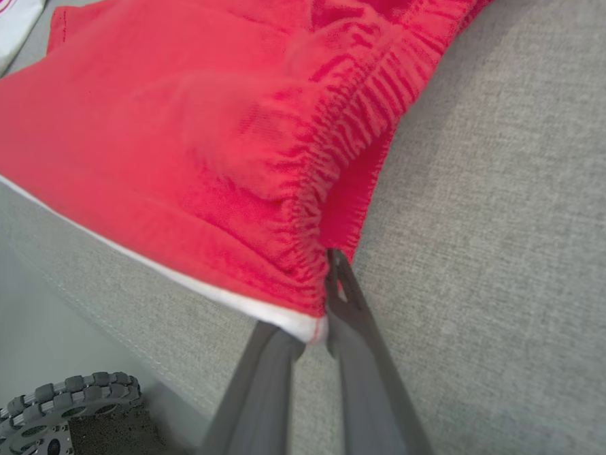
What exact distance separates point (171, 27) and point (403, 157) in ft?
0.53

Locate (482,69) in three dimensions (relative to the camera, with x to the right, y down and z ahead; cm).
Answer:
(6.6, -5.8, 12.4)

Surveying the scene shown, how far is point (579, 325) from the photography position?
0.304 ft

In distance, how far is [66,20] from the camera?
265 millimetres

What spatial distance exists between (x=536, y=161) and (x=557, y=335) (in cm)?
5.4

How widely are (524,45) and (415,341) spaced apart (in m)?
0.11

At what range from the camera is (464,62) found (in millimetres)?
127

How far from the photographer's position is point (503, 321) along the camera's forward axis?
0.331 feet

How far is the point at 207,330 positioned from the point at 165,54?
154mm

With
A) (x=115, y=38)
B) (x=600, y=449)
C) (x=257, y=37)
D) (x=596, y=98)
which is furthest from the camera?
(x=115, y=38)

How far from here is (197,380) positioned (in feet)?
0.50

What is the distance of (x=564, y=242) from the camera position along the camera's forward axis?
0.10 m

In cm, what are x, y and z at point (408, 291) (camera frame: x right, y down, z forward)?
(3.6, 2.2, 11.4)

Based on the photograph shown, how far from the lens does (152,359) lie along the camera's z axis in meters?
0.17

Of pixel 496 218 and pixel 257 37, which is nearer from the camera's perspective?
pixel 496 218

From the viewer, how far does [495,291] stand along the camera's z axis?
103 mm

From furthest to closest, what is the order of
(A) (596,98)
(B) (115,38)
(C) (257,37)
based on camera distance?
(B) (115,38) → (C) (257,37) → (A) (596,98)

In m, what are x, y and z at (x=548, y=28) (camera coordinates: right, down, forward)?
(0.089, -0.072, 0.119)

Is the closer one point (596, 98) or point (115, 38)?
point (596, 98)

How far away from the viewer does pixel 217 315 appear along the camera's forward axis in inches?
5.79

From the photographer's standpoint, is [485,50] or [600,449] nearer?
[600,449]

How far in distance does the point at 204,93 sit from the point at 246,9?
0.217 feet

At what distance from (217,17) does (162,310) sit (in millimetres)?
157
